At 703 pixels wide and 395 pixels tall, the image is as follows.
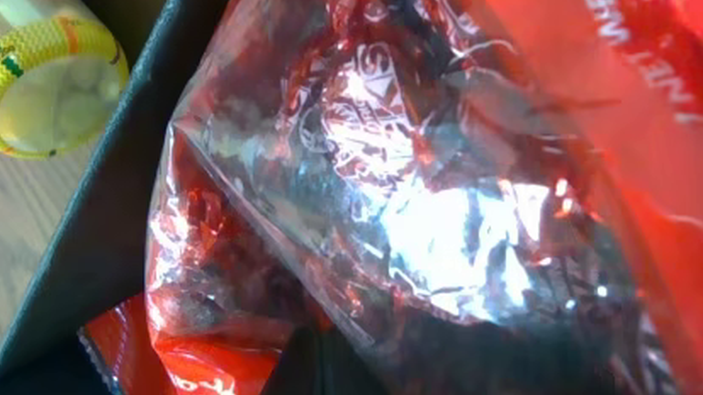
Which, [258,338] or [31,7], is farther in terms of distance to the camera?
[31,7]

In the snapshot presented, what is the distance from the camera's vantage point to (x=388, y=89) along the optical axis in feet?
0.263

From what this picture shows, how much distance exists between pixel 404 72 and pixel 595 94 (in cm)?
2.5

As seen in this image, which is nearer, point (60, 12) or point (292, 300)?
point (292, 300)

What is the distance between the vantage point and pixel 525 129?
0.241 feet

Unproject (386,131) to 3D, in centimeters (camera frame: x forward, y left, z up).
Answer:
(7.9, -0.5, 1.0)

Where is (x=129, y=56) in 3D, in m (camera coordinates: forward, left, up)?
(0.204, 0.085, 0.054)

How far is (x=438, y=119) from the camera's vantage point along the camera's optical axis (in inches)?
3.06

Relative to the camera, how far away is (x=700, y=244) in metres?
0.066

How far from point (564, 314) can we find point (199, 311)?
61 millimetres

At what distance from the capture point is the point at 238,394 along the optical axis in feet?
0.322

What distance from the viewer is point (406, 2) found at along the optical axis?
8.0 cm

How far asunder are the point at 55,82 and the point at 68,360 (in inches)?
3.56

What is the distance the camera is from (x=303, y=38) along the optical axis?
0.286 ft

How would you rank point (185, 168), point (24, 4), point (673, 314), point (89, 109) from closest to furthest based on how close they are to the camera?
point (673, 314)
point (185, 168)
point (24, 4)
point (89, 109)

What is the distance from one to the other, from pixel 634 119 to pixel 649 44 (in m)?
0.010

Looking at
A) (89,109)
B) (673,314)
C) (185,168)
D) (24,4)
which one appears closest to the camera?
(673,314)

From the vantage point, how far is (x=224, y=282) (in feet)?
0.323

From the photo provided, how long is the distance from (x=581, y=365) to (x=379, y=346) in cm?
2.7

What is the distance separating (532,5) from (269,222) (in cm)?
4.9

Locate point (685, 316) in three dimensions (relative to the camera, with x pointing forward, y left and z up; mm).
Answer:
(67, -39, -14)

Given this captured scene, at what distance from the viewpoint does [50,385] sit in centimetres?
13.7
